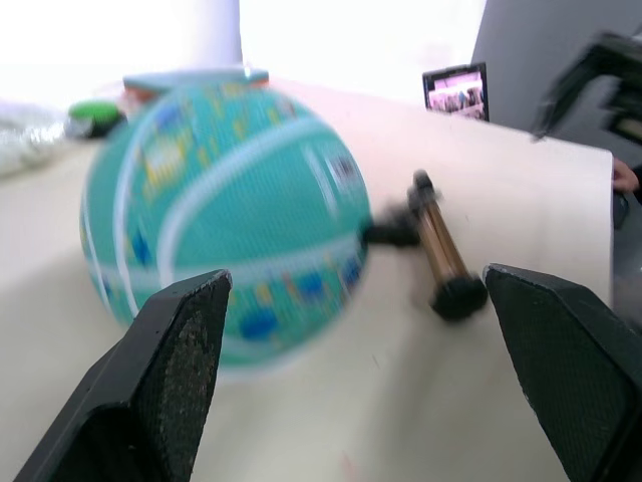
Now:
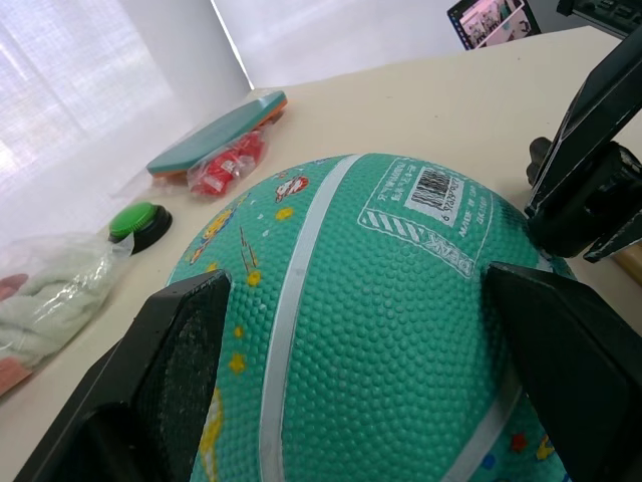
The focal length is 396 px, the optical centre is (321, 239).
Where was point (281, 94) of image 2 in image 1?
[265, 73]
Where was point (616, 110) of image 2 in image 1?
moved
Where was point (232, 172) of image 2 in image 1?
hidden
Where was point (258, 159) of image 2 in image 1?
hidden
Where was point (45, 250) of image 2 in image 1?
[0, 98]
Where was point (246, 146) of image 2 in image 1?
hidden
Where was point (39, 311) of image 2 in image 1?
out of view
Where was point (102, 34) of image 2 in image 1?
out of view
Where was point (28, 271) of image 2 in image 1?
out of view
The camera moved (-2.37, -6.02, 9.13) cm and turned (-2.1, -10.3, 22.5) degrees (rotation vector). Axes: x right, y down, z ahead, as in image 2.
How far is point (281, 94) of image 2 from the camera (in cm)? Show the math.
Same point in image 1: (265, 73)
Lens distortion: small
With the camera's turn undone = (265, 73) rotated by (2.1, 10.3, -22.5) degrees = (273, 80)
Shift in y = 80 - 94 = -14 px
Pixels from centre = 80 - 239 = -159 px
Depth = (focal length · move down - pixels from centre · move ahead) / shift = (396 · (-6.02) - (-159) · 9.13) / (-14) = (-2383.92 - (-1451.67)) / (-14) = -932.25 / (-14) = 66.6 cm
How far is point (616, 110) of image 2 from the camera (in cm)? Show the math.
Same point in image 1: it moved, so can't triangulate
Estimated depth ≈ 9.1 cm
